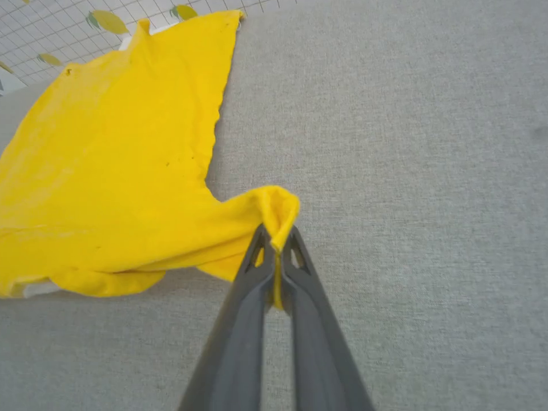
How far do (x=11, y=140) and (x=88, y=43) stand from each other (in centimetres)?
75.6

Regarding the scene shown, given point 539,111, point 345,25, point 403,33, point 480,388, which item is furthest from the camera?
point 345,25

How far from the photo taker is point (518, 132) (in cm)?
19.2

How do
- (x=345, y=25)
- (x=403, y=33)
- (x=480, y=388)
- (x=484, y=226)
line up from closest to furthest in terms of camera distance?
(x=480, y=388) < (x=484, y=226) < (x=403, y=33) < (x=345, y=25)

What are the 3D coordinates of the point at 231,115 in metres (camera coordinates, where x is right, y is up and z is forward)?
(-0.040, 0.087, 0.269)

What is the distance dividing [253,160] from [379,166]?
99 millimetres

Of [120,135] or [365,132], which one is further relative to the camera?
[120,135]

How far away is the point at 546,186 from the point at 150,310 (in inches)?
11.02

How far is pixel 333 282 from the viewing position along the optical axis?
0.182 meters

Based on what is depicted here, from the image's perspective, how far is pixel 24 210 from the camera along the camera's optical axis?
271mm

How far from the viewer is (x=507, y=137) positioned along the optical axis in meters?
0.192

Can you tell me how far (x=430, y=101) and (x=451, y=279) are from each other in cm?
13.6

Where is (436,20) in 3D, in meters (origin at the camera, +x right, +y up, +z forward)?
(0.151, 0.171, 0.257)

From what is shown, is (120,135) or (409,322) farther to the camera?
(120,135)

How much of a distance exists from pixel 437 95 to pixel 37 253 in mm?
342

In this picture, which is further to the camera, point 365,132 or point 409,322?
point 365,132

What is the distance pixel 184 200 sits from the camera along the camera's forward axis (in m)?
0.218

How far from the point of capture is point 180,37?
0.346m

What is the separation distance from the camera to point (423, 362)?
0.509 ft

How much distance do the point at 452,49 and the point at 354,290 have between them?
0.219 metres

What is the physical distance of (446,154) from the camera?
0.197 meters

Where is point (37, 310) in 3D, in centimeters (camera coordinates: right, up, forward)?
(-21.4, -9.6, 24.3)

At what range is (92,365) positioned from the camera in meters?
0.208
